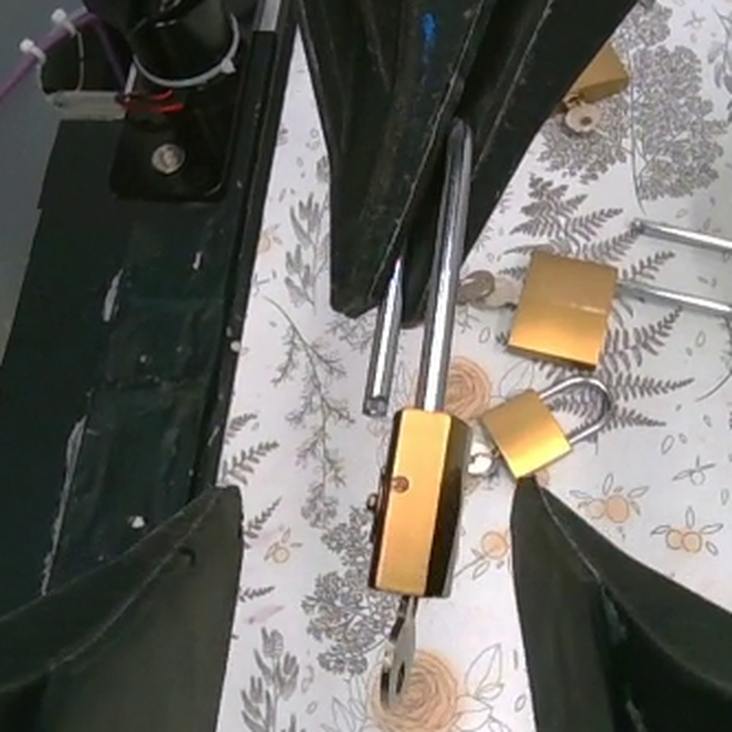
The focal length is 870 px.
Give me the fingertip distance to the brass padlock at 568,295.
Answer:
30.7 cm
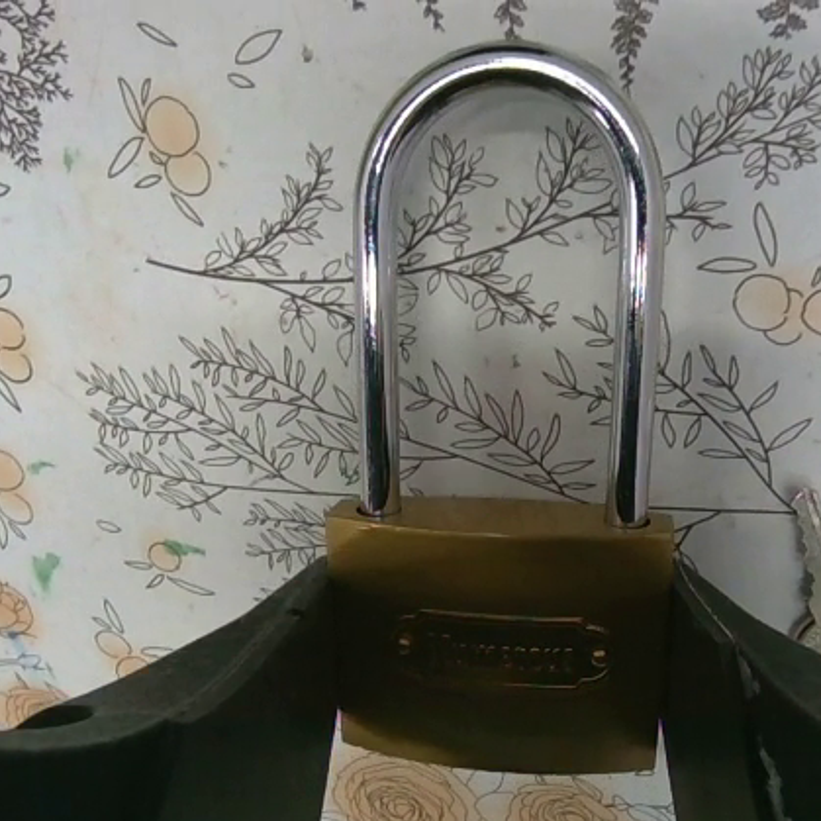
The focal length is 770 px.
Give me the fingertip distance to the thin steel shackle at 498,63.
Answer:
8.8 cm
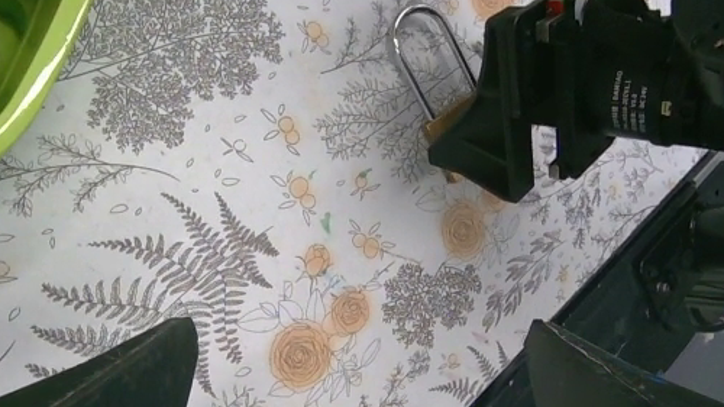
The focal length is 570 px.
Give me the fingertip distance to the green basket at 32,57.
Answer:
15.4 cm
